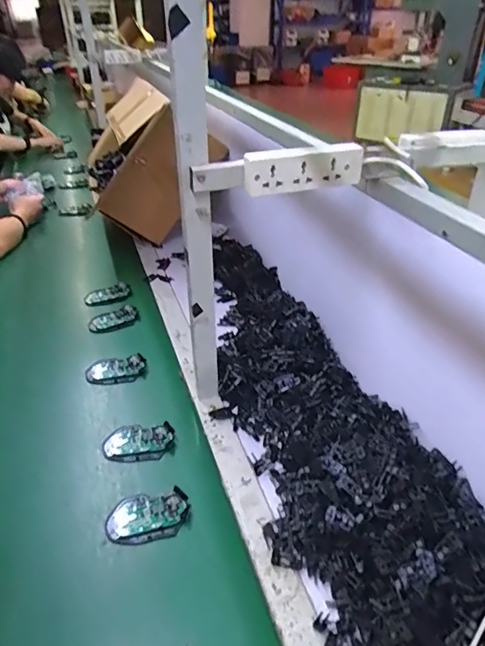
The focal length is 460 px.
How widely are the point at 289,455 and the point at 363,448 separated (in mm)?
117

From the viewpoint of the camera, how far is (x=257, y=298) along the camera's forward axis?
1.084m

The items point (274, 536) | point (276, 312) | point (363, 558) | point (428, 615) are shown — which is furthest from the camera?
point (276, 312)

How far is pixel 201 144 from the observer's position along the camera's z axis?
61.1cm

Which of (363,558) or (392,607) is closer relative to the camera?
(392,607)

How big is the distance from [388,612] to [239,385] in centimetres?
43.1

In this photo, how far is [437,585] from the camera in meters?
0.519

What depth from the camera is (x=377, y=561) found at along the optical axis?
1.794 feet

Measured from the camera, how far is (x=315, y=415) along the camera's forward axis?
78.5 centimetres

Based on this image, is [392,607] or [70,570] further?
[70,570]

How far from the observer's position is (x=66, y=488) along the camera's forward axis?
29.44 inches

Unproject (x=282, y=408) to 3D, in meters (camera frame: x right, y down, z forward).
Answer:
(0.069, 0.150, 0.804)

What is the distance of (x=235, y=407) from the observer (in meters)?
0.842

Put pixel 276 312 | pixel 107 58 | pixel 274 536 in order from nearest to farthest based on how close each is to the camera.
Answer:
pixel 274 536
pixel 276 312
pixel 107 58

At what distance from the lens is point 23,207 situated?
142.6 cm

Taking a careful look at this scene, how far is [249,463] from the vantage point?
0.728m

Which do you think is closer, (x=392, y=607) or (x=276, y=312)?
(x=392, y=607)

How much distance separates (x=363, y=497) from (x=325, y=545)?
7.9cm

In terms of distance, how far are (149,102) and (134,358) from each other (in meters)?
0.871

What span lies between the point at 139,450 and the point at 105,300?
47.2 cm

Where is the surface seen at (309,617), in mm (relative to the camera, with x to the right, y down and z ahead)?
(80, 352, 551)

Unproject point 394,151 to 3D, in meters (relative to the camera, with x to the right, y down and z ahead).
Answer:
(0.217, -0.244, 0.657)

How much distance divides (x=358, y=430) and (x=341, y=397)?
9.0 centimetres
